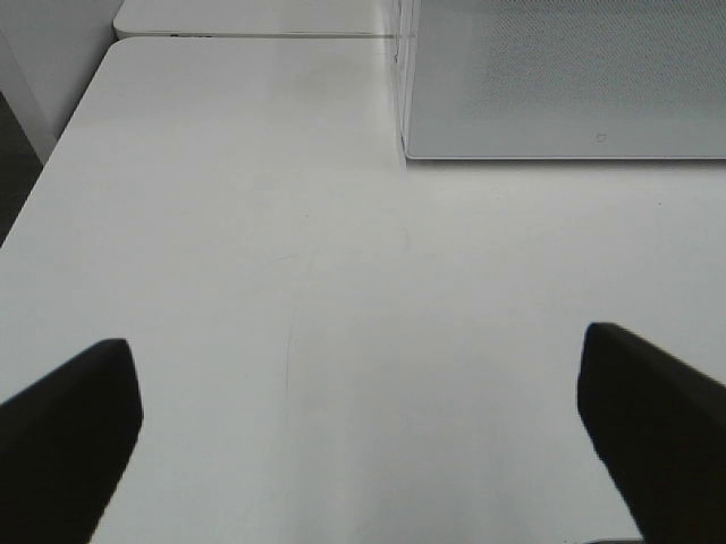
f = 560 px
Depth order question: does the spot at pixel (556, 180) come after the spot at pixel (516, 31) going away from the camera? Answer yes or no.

yes

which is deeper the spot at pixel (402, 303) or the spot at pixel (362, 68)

the spot at pixel (362, 68)

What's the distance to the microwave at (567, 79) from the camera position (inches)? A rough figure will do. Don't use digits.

nineteen inches

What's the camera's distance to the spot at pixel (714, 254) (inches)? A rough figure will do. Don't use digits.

nineteen inches

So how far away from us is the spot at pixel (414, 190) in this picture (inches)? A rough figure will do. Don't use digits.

twenty-one inches

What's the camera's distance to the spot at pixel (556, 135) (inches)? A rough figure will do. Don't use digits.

twenty-one inches

